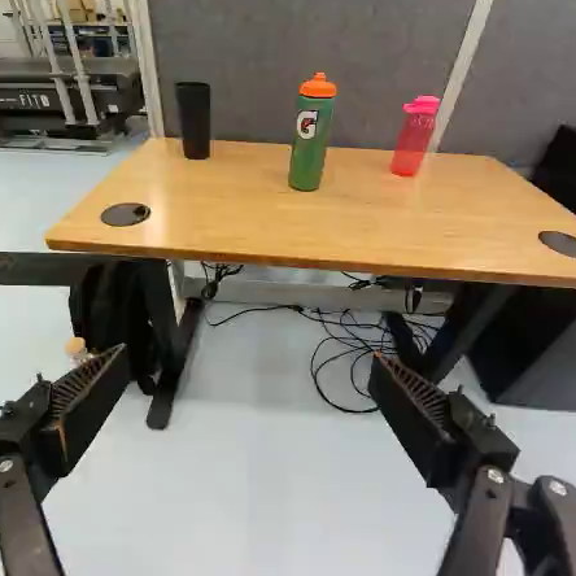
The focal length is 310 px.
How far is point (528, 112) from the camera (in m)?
0.859
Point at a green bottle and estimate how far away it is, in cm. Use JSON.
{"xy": [309, 152], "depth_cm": 62.6}
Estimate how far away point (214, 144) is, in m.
0.905
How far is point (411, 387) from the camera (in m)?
0.145
